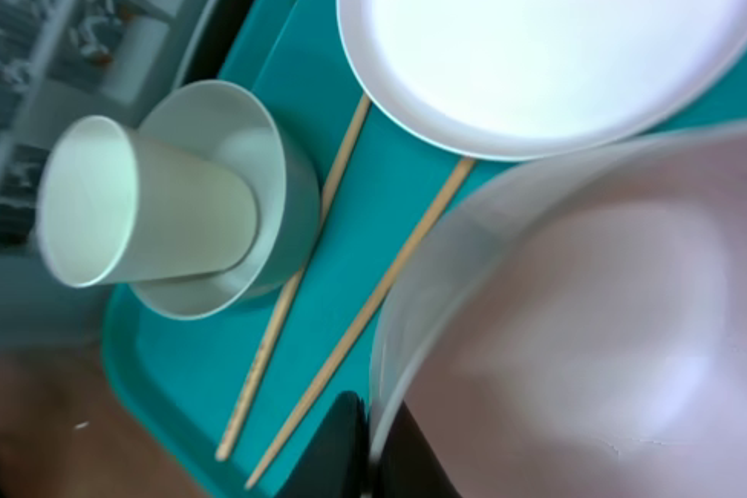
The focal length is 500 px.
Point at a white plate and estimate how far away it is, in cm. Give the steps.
Pixel: (527, 62)
Edges: (351, 62), (732, 62)
Span in the image = 732 - 351 = 381 px
Physical span ~ 15.6 cm
Distance from the camera = focal length * physical span / span in the image = 500 * 15.6 / 381 = 20.5 cm
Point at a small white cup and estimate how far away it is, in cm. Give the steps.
Pixel: (149, 218)
Edges: (116, 282), (173, 148)
Span in the image = sqrt((173 - 116)**2 + (282 - 148)**2) = 146 px
Physical span ~ 6.5 cm
Distance from the camera = focal length * physical span / span in the image = 500 * 6.5 / 146 = 22.3 cm
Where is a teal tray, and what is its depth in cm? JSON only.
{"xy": [176, 363], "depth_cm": 30.8}
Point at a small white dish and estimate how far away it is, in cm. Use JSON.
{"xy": [213, 120], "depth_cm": 27.1}
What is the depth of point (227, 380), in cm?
29.1
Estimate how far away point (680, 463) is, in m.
0.134
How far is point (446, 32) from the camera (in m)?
0.243
